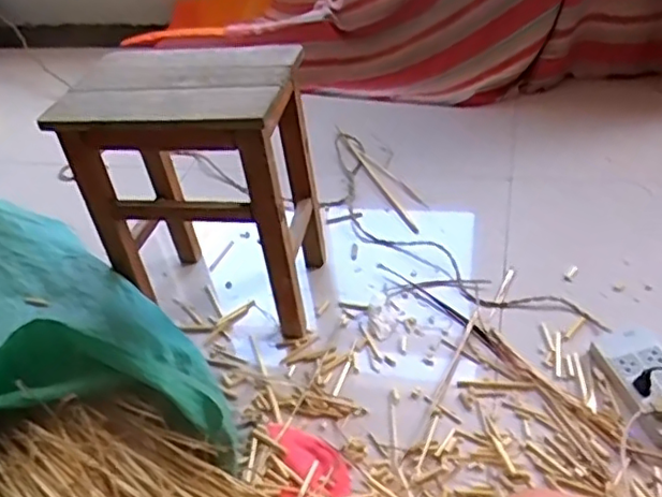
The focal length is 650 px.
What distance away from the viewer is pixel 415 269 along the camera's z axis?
4.274ft

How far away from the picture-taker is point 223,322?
48.17 inches

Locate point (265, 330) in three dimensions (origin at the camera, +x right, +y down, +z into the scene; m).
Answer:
(-0.123, 0.153, 1.233)

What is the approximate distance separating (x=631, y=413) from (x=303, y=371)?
0.53m

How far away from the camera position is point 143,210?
1.13 metres

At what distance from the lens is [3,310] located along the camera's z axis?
3.512ft

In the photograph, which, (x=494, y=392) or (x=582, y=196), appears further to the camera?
(x=582, y=196)

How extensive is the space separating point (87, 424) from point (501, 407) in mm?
619

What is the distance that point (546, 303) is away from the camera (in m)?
1.17

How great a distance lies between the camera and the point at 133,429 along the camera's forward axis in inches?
36.39

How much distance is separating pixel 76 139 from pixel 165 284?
0.40 metres

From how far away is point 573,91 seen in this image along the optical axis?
189.2 centimetres

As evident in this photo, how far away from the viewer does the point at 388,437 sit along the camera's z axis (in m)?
1.00

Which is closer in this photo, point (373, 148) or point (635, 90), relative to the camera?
point (373, 148)

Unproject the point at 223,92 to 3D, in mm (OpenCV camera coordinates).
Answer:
(-158, -230, 977)

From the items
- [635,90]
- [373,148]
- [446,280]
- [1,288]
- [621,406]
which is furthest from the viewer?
[635,90]

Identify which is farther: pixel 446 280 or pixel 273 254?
pixel 446 280

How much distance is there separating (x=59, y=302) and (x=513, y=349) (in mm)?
755

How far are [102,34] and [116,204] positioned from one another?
5.771ft

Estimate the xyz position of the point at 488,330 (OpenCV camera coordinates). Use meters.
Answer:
(0.279, 0.144, 1.149)

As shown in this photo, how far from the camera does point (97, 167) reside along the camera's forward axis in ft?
3.40

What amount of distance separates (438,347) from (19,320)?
68.7cm

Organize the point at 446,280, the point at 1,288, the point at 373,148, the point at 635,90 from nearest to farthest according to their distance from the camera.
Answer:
1. the point at 1,288
2. the point at 446,280
3. the point at 373,148
4. the point at 635,90
